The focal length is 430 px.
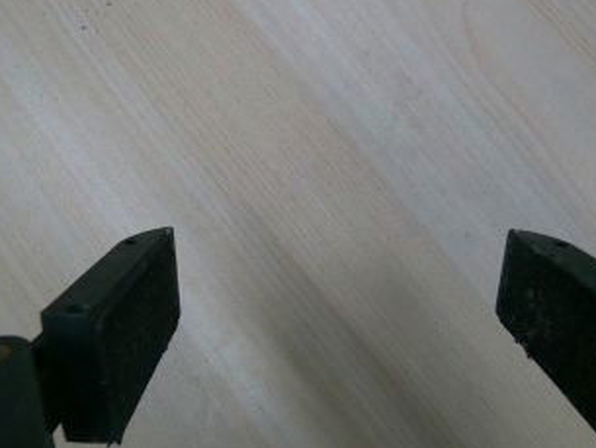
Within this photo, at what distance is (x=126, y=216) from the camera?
0.476 ft

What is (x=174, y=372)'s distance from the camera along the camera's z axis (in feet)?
0.458

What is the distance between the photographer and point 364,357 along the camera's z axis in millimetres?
137

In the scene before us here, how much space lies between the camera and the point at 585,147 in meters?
0.139

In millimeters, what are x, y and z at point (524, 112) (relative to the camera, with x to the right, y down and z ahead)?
(76, -37, 142)

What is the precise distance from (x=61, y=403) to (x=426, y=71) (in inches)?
5.45

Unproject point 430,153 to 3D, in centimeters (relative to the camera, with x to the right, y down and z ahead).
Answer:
(4.4, -2.4, 14.2)

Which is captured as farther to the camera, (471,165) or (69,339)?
(471,165)

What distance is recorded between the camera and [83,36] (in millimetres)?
152

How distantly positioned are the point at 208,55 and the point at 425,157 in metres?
0.083

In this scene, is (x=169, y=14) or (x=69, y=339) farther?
(x=169, y=14)

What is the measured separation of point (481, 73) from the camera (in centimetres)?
14.4

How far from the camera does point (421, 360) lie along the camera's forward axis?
0.136 meters

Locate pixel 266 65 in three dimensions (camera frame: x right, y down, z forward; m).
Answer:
(-0.011, -0.055, 0.148)

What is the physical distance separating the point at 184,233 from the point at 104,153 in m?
0.040

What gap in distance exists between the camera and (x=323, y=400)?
0.136m

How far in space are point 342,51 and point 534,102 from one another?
0.067 meters

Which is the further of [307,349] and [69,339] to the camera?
[307,349]

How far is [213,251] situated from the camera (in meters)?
0.142

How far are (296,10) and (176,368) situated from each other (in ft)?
0.423

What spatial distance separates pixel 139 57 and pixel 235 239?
7.4cm
